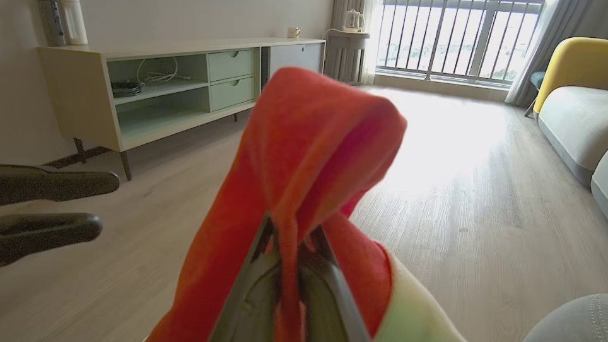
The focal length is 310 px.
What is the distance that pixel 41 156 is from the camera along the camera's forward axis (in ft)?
4.15

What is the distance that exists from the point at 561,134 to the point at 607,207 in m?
0.73

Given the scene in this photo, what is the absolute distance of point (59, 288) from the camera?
2.531ft

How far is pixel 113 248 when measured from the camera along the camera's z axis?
3.027 ft

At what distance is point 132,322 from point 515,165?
186.2 cm

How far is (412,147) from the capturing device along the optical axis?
185.3cm

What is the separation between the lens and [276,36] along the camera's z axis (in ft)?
8.57

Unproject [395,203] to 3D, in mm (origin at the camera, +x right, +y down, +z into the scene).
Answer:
(364, 130, 1272)

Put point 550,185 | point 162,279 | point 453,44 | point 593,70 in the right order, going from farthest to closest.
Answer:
1. point 453,44
2. point 593,70
3. point 550,185
4. point 162,279

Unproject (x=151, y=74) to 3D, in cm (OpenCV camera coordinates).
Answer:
(-75.3, -47.4, 147.5)

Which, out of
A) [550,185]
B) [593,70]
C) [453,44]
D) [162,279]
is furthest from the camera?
[453,44]

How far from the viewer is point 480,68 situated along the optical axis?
3.45 meters

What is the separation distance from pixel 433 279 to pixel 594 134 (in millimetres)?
1167

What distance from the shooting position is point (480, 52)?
3.39 metres

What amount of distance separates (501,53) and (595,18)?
787 millimetres

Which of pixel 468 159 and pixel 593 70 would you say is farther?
pixel 593 70

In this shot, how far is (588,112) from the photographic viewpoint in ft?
5.09

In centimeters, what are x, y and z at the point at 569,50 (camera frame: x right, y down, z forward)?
(186.3, -84.9, 219.5)

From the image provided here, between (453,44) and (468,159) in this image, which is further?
(453,44)

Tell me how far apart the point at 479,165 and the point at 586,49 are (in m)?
1.37

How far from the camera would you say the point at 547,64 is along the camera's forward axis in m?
2.97

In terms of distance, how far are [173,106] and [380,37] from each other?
2.83 metres

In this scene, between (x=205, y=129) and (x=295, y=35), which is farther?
(x=295, y=35)
